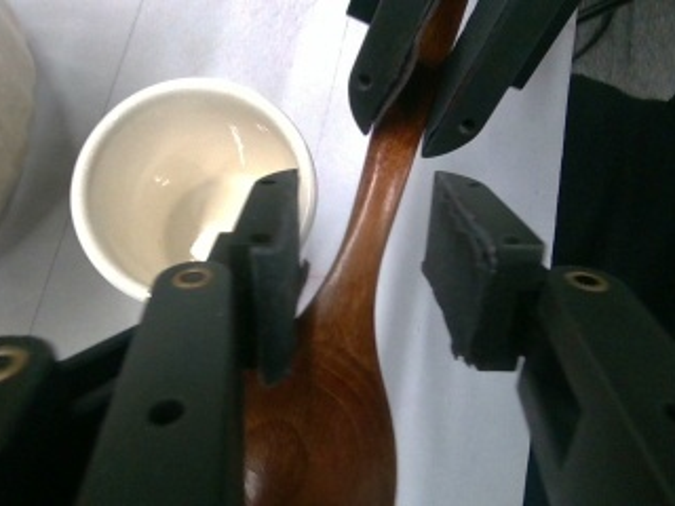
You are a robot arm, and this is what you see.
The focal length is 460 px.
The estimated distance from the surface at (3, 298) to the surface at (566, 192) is 30 cm.
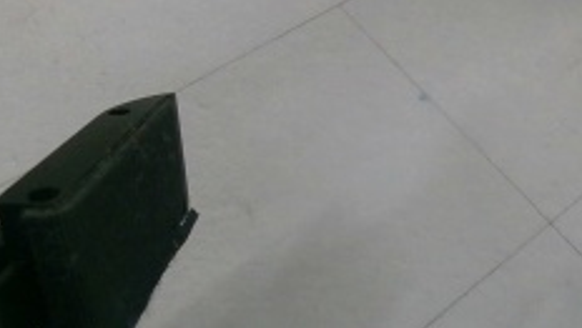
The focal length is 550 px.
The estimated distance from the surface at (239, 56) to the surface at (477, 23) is 8 cm.
